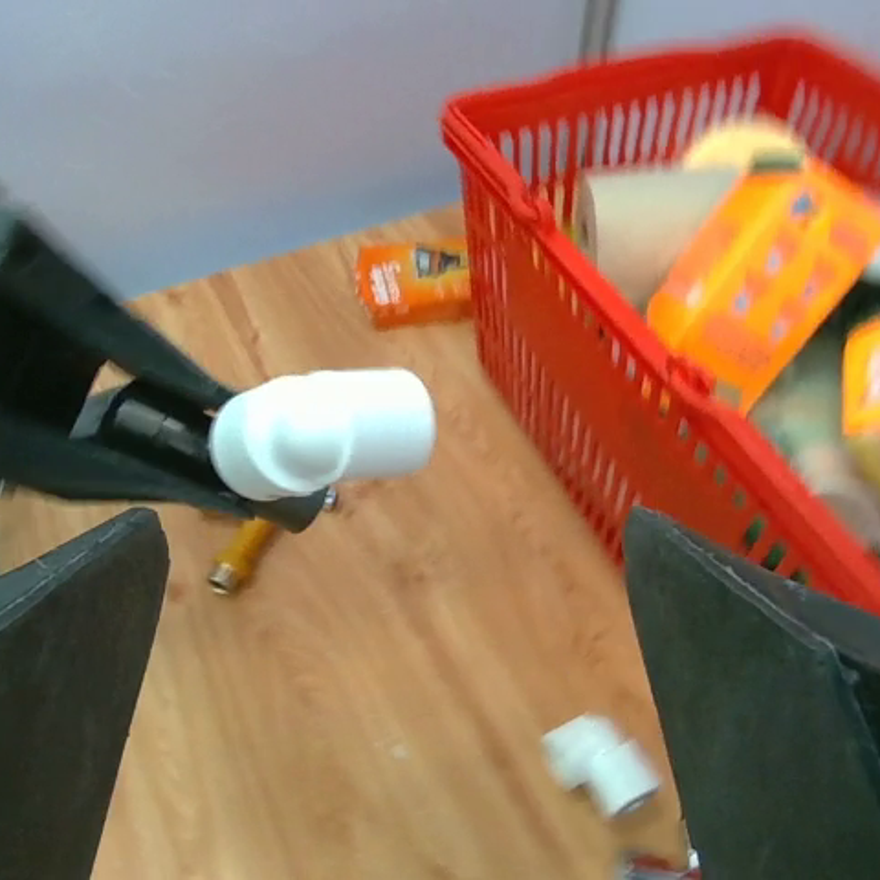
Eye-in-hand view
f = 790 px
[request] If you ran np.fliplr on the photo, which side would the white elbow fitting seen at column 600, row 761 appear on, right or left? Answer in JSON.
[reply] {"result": "left"}
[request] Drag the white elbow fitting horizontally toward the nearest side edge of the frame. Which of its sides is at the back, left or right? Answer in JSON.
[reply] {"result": "left"}
